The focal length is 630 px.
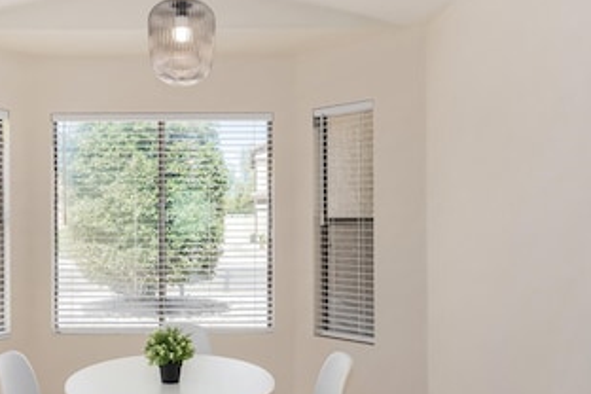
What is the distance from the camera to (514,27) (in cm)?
286

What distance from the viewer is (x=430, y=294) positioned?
368cm

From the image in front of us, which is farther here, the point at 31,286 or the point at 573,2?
the point at 31,286

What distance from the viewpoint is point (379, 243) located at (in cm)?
392

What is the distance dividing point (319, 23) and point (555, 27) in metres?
1.45

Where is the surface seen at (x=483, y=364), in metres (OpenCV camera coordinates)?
(0.86, 0.79, 3.08)

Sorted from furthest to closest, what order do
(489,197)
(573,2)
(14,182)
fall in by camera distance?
(14,182)
(489,197)
(573,2)

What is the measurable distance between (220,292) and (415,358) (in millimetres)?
1320

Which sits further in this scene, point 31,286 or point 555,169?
point 31,286

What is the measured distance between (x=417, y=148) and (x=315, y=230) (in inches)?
33.7

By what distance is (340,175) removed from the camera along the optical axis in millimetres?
4152

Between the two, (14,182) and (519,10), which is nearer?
(519,10)

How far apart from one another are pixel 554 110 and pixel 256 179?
2.12 metres

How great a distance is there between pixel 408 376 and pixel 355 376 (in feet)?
1.21

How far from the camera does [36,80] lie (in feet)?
13.2

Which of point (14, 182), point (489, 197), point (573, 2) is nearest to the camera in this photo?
point (573, 2)

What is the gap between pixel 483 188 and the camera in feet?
10.3

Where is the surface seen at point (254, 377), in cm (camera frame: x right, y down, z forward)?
(-17, 75, 259)

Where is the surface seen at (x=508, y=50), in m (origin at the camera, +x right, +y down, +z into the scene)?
(0.90, -0.63, 2.90)

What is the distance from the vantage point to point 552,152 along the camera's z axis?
2.58 meters

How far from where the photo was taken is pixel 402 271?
3.82 metres

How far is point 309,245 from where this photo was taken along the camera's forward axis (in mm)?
4189

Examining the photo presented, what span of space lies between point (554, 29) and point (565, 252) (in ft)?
2.77
